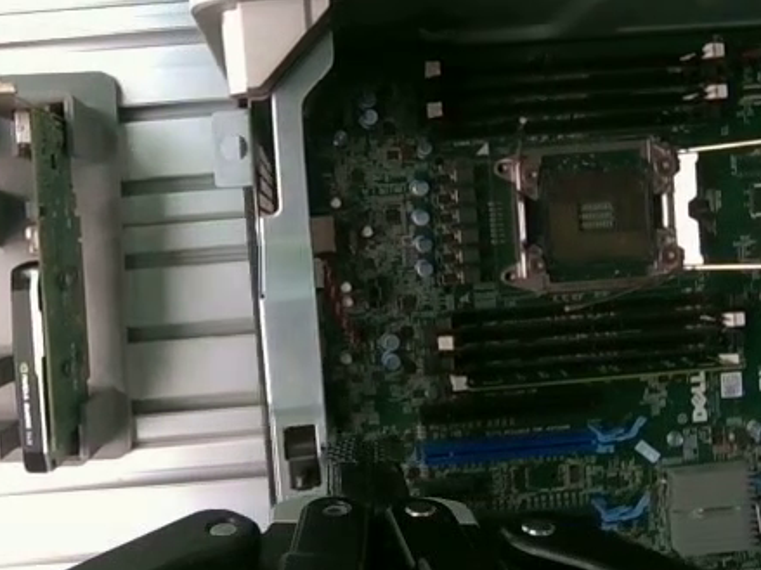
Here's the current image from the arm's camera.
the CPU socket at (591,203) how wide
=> To fit around the CPU socket at (591,203), the fingers should spread 8.3 cm.
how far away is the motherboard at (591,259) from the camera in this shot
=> The motherboard at (591,259) sits 35.2 cm from the camera.
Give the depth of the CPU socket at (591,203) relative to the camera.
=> The distance from the camera to the CPU socket at (591,203) is 35.2 cm.
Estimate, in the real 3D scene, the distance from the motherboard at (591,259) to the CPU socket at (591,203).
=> The CPU socket at (591,203) lies at a distance from the motherboard at (591,259) of about 2.9 cm.
